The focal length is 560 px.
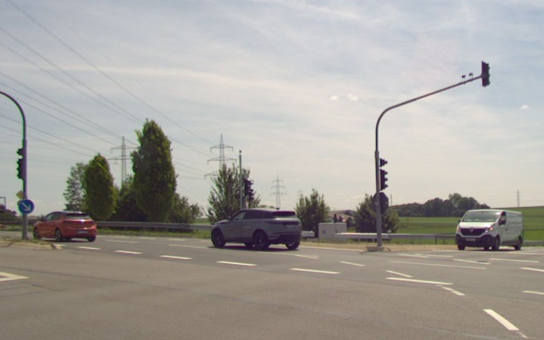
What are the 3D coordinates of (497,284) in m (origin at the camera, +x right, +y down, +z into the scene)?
(4.54, 2.25, 10.77)

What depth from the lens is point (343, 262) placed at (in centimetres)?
1678

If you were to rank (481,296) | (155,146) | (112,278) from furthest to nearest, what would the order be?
(155,146) > (112,278) > (481,296)

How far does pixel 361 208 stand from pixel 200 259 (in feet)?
120

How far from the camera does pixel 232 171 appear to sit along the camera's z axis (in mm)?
43132

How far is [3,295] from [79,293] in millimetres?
1363

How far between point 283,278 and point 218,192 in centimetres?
3277

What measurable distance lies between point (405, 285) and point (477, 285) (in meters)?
1.60

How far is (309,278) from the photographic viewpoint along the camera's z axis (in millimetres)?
12060

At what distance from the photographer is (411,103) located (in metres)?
21.8

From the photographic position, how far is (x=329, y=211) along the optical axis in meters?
59.3

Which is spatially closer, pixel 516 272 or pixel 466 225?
pixel 516 272

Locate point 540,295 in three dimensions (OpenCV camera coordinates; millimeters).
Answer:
(4600, 2094, 9035)

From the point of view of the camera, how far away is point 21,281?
12.7 metres

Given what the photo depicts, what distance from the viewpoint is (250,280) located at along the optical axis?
11997 millimetres

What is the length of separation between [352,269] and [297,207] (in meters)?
44.8

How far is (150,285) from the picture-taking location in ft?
37.0

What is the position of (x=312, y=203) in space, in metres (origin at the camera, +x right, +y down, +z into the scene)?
(4.39, 3.55, 59.51)

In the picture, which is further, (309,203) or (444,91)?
(309,203)

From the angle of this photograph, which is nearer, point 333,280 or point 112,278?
point 333,280

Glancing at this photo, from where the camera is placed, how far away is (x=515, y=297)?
891 centimetres

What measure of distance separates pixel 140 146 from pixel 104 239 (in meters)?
23.1

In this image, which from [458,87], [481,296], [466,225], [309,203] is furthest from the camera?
[309,203]
